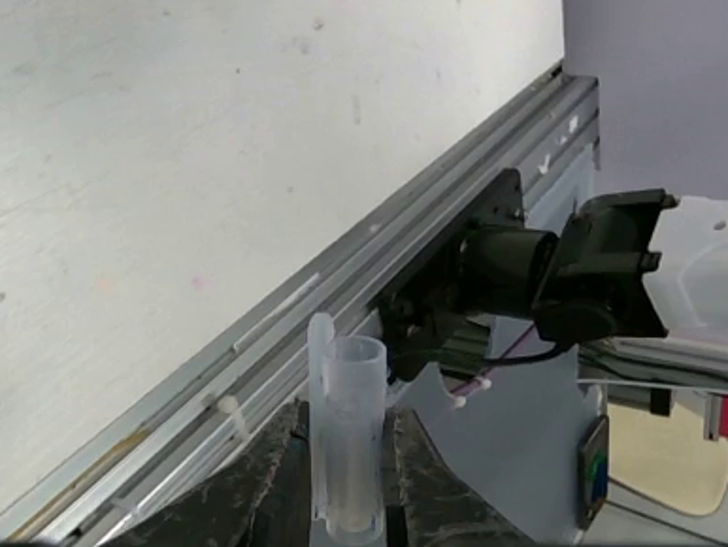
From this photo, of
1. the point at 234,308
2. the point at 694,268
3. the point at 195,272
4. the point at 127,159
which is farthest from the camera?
the point at 694,268

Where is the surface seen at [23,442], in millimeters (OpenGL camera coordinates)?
(-122, -61, -262)

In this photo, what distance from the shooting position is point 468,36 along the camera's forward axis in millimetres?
503

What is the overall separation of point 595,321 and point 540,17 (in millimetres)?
279

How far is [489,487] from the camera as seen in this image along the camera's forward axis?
0.643 meters

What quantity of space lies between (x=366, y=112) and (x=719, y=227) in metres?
0.200

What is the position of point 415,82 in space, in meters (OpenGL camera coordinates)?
(0.031, 0.114, -0.455)

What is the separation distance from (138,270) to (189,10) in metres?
0.106

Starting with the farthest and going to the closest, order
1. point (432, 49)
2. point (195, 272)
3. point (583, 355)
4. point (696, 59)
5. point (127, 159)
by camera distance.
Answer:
point (583, 355) → point (696, 59) → point (432, 49) → point (195, 272) → point (127, 159)

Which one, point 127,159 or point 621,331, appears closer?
point 127,159

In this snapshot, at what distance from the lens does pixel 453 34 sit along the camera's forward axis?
486 millimetres

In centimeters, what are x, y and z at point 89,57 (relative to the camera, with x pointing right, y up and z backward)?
(-9.7, 7.6, -27.0)

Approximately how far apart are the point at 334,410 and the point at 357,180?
29.9 cm

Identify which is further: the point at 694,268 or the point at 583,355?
the point at 583,355

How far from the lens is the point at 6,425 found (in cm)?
25.7

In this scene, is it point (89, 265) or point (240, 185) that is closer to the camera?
point (89, 265)

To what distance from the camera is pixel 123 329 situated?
0.295 m

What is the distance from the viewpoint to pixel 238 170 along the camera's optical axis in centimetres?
33.9

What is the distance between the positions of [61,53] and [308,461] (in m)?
0.207

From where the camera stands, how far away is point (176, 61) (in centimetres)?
30.3

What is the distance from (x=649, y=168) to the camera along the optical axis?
72.5cm

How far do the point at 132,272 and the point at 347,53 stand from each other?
0.173 meters

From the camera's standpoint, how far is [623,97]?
704mm
